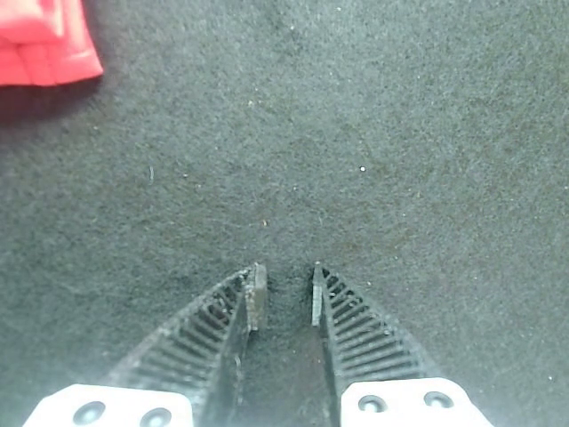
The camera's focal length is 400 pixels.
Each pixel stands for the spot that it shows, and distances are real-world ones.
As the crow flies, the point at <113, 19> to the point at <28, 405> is 13.5 centimetres.
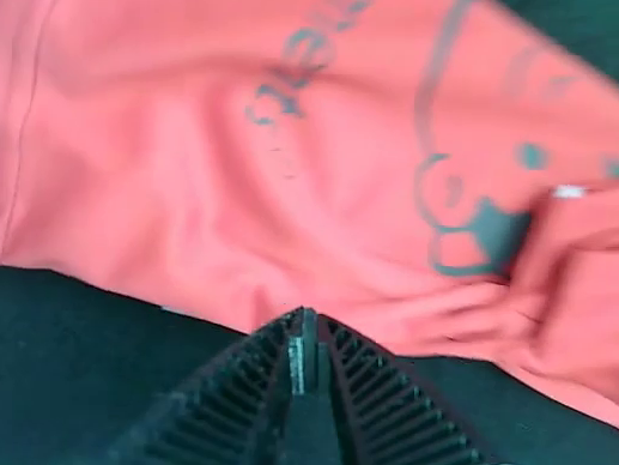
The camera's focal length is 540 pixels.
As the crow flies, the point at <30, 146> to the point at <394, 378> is 16.0 centimetres.
